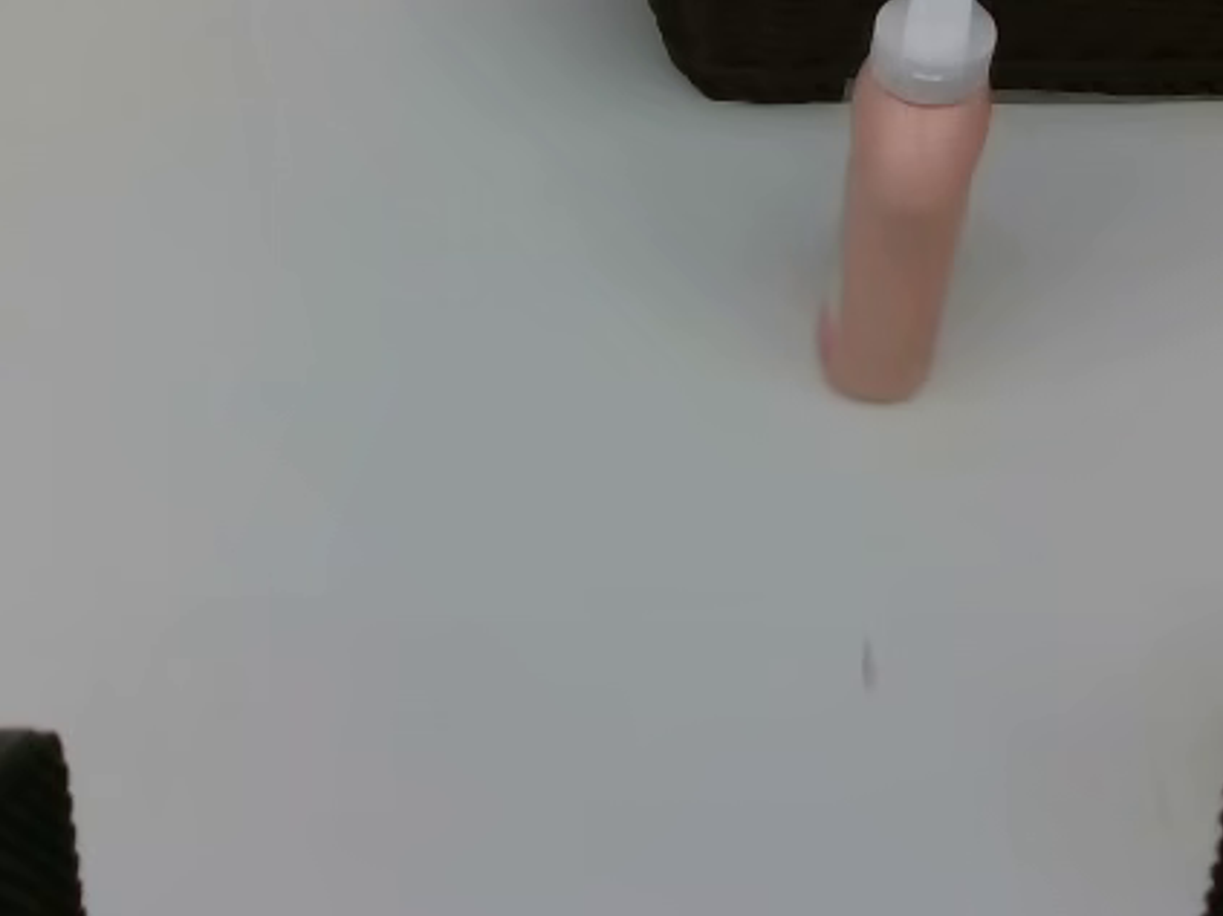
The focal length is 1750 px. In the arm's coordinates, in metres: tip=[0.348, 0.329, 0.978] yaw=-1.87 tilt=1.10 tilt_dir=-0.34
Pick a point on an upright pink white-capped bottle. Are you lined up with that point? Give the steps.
Upright pink white-capped bottle: at (903, 206)
Spot straight below the gripper: below the image
Gap right in the image ≈ 0.083 m
Gap up in the image ≈ 0.232 m
Image right, in the arm's axes = (cos(yaw), sin(yaw)) = (cos(-1.87), sin(-1.87)) = (-0.295, -0.956)
Image up, in the arm's axes = (-sin(yaw), cos(yaw)) = (0.956, -0.295)
Move = gap right × image right + gap up × image up = 0.083 × (-0.295, -0.956) + 0.232 × (0.956, -0.295) = (0.197, -0.148) m
New position = tip + move = (0.348, 0.329) + (0.197, -0.148) = (0.545, 0.181) m
Length of the move = √(0.197² + (-0.148)²) = 0.246 m
Lined up (within 0.02 m)? 0.246 ≥ 0.02, so no
